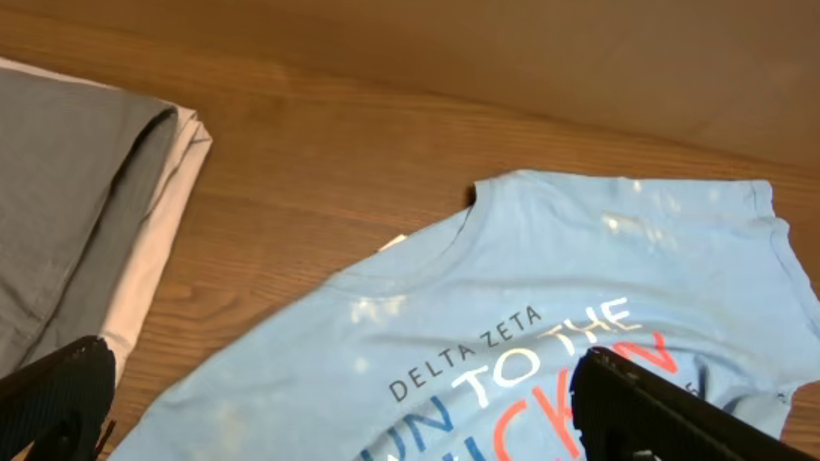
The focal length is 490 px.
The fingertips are 31 centimeters off the tabletop.
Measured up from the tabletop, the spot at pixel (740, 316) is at 0 centimeters.
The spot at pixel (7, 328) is 7 centimeters above the tabletop.
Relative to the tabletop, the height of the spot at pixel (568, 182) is 0 centimeters.
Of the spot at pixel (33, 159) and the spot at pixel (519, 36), the spot at pixel (519, 36) is higher.
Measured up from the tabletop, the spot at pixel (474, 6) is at 13 centimeters.
